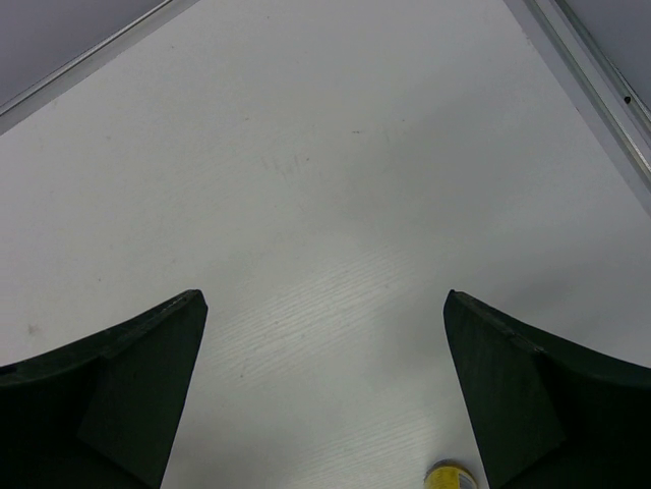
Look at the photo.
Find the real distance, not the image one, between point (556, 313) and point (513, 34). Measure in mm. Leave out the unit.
257

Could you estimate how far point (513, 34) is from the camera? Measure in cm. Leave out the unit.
37.0

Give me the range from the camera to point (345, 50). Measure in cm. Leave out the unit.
41.0

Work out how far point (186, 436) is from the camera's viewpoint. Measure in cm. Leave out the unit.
40.4

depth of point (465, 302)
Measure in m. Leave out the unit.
0.126

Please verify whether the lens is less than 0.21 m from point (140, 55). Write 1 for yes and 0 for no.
0

